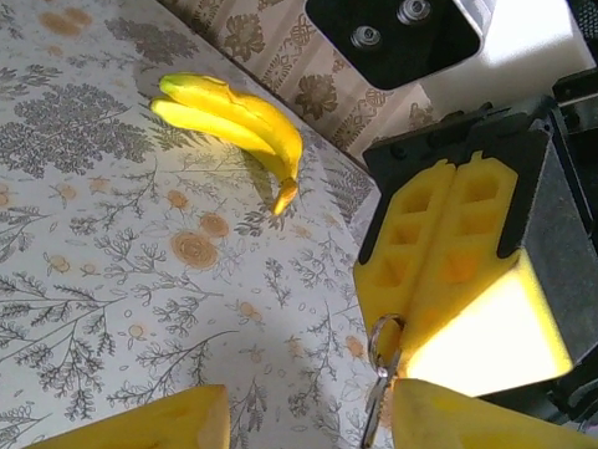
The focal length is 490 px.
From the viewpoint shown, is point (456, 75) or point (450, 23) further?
point (456, 75)

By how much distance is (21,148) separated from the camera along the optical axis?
0.368 m

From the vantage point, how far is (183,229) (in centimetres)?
40.6

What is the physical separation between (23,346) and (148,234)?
131 mm

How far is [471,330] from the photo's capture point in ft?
0.348

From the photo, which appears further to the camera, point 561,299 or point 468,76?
point 468,76

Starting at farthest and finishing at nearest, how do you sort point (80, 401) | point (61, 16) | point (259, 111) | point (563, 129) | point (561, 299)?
point (61, 16) → point (259, 111) → point (80, 401) → point (563, 129) → point (561, 299)

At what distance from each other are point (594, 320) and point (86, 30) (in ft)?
1.862

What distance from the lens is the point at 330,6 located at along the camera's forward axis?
5.46 inches

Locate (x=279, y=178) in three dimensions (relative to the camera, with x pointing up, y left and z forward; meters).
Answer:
(0.049, 0.021, 0.520)

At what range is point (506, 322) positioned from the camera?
0.106 metres

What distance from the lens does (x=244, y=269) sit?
41.4 centimetres

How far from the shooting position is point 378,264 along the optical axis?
0.435ft

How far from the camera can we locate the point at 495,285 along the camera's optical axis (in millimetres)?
104

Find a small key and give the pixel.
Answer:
(376, 396)

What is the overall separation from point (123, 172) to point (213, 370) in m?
0.189

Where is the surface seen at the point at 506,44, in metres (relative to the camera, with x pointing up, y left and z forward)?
(0.054, -0.063, 0.145)

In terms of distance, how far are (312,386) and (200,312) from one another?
10.2 centimetres
